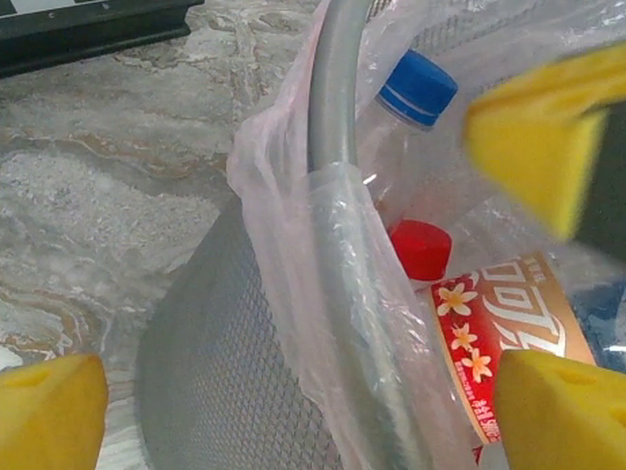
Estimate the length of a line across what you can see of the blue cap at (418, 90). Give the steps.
True size ~ 2.4 cm
Edge pixels: (401, 117), (435, 65)
Size in pixels = sqrt((435 - 401)**2 + (117 - 65)**2) = 62 px
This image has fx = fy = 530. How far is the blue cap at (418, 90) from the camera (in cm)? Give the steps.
Distance from the camera = focal length * true size / size in pixels = 530 * 2.4 / 62 = 20.5 cm
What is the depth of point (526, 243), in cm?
26.4
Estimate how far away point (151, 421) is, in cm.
28.6
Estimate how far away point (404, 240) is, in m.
0.243
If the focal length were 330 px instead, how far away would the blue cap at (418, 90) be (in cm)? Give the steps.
Distance from the camera = focal length * true size / size in pixels = 330 * 2.4 / 62 = 12.8 cm
